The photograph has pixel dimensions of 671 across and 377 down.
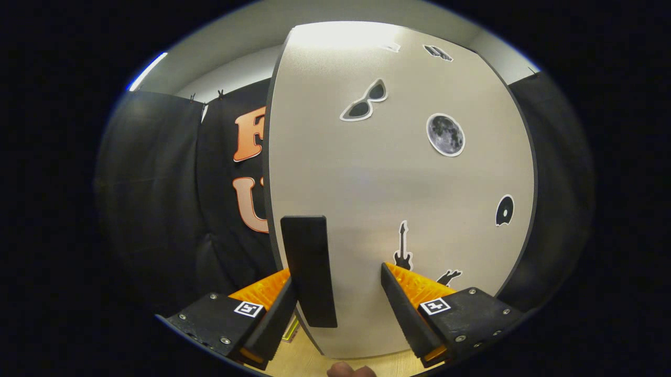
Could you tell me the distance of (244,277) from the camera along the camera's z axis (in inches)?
30.16

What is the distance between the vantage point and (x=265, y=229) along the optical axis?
2.363 ft

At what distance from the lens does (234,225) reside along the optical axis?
0.744 m

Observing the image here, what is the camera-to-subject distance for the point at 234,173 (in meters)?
0.722

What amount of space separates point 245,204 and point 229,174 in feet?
0.664

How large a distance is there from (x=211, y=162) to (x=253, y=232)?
19.72 inches

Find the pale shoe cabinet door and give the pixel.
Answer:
[367, 173]

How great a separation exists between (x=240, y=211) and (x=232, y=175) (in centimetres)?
21.2

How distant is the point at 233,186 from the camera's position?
2.385 feet

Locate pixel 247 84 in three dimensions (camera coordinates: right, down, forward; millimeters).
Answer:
(-557, -766, 695)

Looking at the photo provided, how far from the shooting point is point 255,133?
691mm

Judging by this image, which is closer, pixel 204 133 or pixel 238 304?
pixel 238 304

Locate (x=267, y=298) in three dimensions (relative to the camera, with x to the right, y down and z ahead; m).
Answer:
(-0.048, 0.078, 0.086)

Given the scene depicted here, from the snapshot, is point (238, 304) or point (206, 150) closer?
point (238, 304)

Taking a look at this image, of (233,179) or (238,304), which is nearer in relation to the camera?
(238,304)

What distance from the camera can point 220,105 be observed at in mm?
712

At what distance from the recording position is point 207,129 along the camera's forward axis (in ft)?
2.356

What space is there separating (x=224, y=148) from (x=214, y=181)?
0.208m
